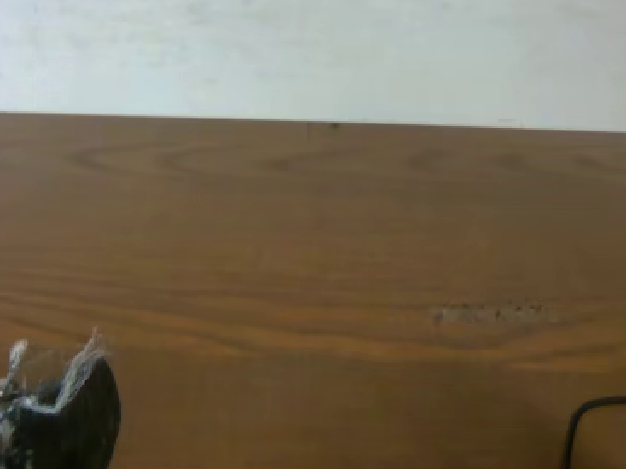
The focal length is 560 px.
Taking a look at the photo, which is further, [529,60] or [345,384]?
[529,60]

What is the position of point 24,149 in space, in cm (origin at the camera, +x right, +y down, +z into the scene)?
(-28.0, -8.5, 58.0)

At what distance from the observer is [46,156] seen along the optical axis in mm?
567

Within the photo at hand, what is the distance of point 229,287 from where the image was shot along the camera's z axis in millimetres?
385

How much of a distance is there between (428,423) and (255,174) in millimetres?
297

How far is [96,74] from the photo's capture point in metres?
0.617

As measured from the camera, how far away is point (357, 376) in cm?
31.4

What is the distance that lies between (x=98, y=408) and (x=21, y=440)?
0.053 ft

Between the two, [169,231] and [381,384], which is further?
[169,231]

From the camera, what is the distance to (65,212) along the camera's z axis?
0.478 meters

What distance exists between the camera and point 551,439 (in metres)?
0.268

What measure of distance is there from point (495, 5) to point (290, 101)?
22.9 centimetres

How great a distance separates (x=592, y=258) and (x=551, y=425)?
158mm

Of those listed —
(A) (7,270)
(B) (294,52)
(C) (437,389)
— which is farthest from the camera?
(B) (294,52)

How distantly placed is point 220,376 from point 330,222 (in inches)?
6.44

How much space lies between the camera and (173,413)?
304 mm

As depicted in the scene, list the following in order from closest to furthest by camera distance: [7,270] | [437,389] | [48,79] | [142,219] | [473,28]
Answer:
1. [437,389]
2. [7,270]
3. [142,219]
4. [473,28]
5. [48,79]

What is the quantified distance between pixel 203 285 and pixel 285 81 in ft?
0.915

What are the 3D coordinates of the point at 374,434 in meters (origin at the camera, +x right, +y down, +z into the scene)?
(0.032, 0.101, 0.282)

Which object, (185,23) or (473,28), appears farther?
(185,23)

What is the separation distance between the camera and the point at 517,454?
0.864ft

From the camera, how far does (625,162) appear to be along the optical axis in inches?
19.49

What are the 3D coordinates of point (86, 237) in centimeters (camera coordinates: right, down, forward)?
(-17.0, 0.2, 44.5)
